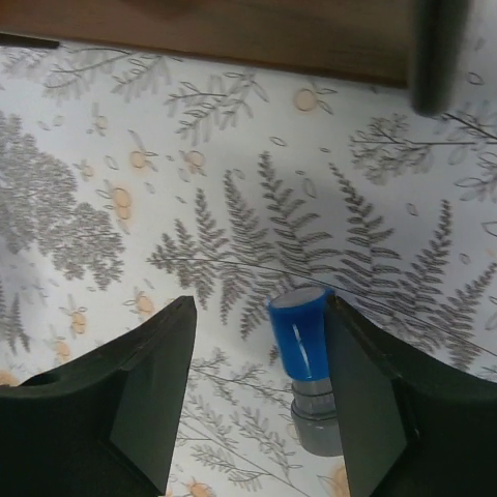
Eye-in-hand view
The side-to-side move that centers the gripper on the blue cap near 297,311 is 15 millimeters to the right.
